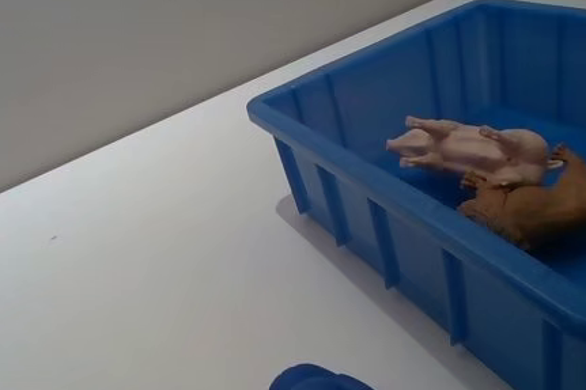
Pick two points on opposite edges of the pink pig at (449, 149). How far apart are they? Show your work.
True span ≈ 9.2 cm
Edge pixels: (386, 143), (560, 162)
Apparent span = √((560 - 386)² + (162 - 143)²) = 175 px
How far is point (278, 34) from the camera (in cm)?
55.7
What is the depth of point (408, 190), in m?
0.19
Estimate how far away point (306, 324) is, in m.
0.25
